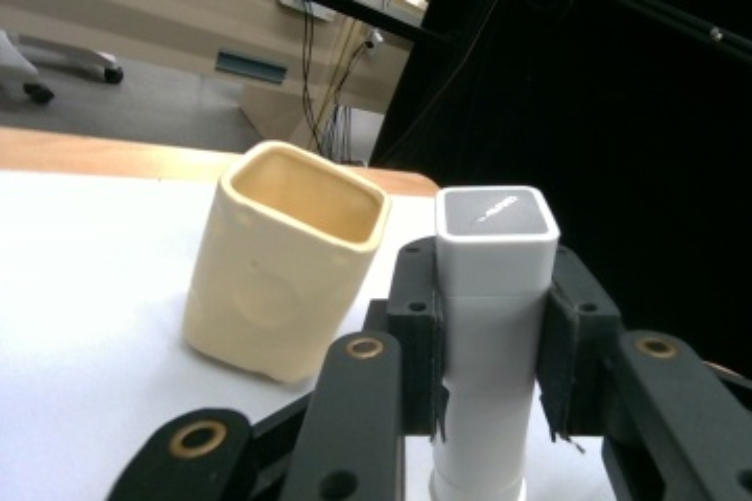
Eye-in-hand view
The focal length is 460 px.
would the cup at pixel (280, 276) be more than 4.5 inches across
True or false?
False.

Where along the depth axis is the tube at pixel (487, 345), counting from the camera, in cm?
The camera is 9.2 centimeters from the tube at pixel (487, 345).

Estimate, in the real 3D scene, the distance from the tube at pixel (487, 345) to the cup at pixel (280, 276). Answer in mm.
They're about 156 millimeters apart.

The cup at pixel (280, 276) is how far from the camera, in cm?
22.1 centimeters from the camera.

